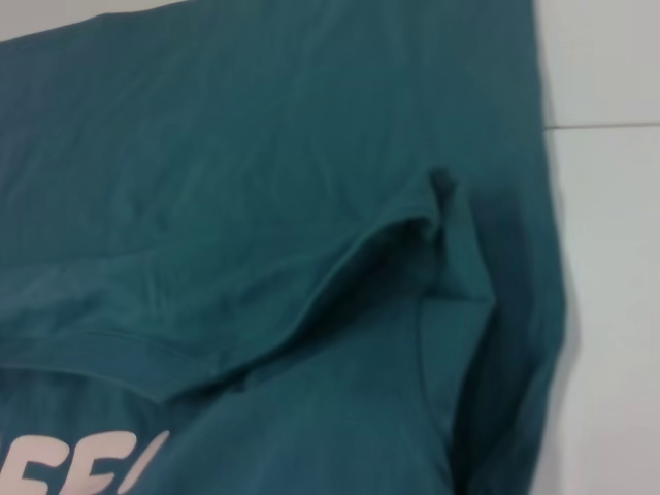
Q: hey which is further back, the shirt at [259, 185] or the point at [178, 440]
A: the shirt at [259, 185]
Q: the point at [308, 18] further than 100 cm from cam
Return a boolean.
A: false
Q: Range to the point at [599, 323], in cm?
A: 27.4 cm
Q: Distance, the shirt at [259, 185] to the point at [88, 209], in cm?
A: 12.2 cm
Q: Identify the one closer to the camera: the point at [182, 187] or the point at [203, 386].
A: the point at [203, 386]
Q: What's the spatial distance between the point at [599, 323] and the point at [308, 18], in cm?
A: 31.6 cm
